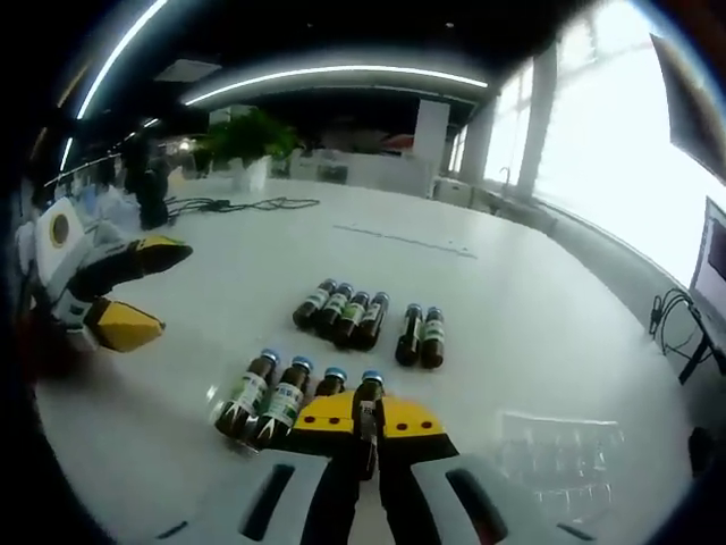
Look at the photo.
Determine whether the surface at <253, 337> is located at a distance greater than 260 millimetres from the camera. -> No
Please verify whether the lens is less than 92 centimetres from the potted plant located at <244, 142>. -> Yes
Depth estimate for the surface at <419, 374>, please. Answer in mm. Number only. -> 177
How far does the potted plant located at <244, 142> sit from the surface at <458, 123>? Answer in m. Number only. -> 4.85
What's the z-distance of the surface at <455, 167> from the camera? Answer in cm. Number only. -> 420
